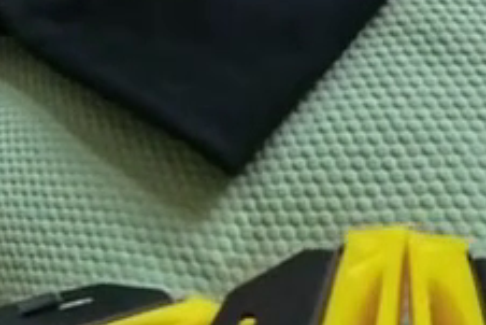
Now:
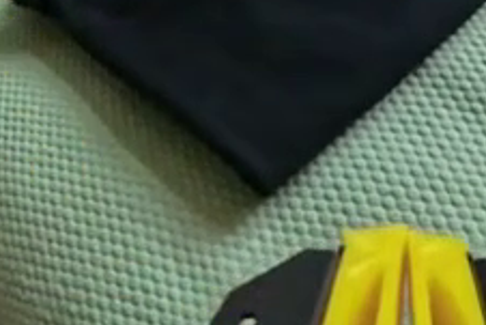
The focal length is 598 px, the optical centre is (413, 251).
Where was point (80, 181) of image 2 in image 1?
[52, 192]
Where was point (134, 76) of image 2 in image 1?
[90, 77]
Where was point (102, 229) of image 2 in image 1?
[78, 235]
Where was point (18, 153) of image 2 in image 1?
out of view
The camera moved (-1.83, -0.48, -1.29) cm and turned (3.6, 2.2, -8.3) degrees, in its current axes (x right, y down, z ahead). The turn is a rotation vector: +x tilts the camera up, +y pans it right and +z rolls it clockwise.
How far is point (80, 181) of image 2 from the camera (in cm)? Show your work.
Match in image 1: (52, 192)
Lens distortion: too large to triangulate
Depth by eye ≈ 28.8 cm
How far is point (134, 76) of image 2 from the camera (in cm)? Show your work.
Match in image 1: (90, 77)
Lens distortion: too large to triangulate
Depth by eye ≈ 30.2 cm
